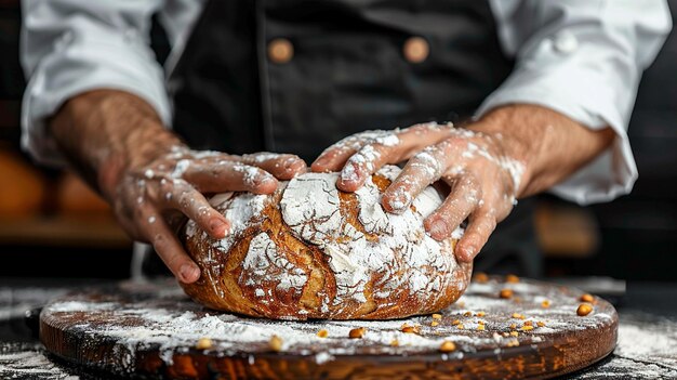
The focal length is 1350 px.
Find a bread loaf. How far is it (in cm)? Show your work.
Location: (324, 254)
Endpoints: (186, 248), (469, 265)
Apparent span = √((469 − 186)² + (265 − 248)²) = 284 px
Real span ≈ 22.5 cm
Depth = focal length × real span / apparent span = 1350 × 22.5 / 284 = 107.0 cm
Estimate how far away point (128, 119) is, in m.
1.33
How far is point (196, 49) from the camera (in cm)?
148.6
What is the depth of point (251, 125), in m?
1.47
